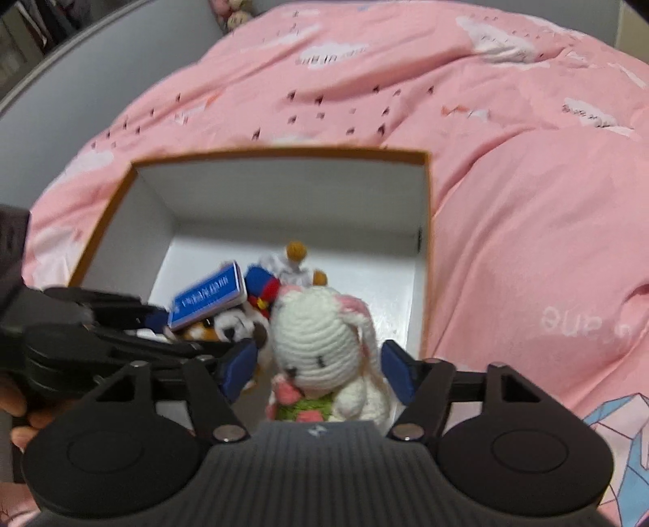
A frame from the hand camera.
the white crocheted bunny @ 314,344 observed depth: 137 millimetres
Euclidean distance the white crocheted bunny @ 314,344 to the surface at 504,53: 663 millimetres
further back: the surface at 504,53 or the surface at 478,211: the surface at 504,53
the pink printed duvet @ 506,202 vs the surface at 149,401 closest: the surface at 149,401
the surface at 195,200 camera range: 302 millimetres
the surface at 383,102 distance from viewpoint: 366 millimetres
